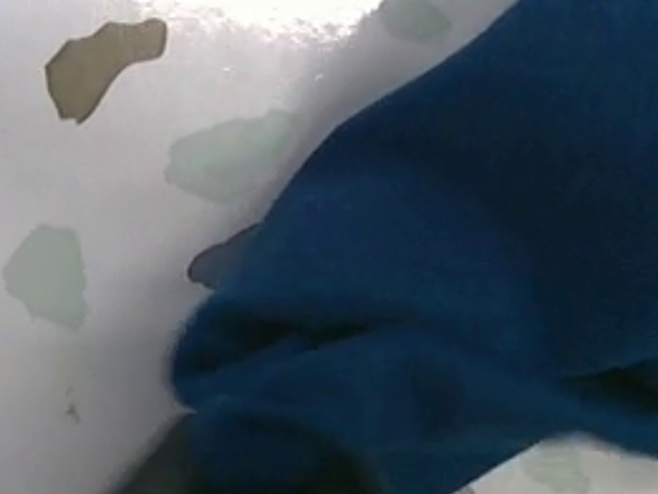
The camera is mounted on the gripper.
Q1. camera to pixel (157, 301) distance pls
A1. 14.8 centimetres.

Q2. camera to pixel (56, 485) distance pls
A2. 14.8 centimetres.

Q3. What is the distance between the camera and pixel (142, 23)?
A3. 14.1 centimetres.

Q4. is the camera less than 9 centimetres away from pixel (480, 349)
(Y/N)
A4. N.

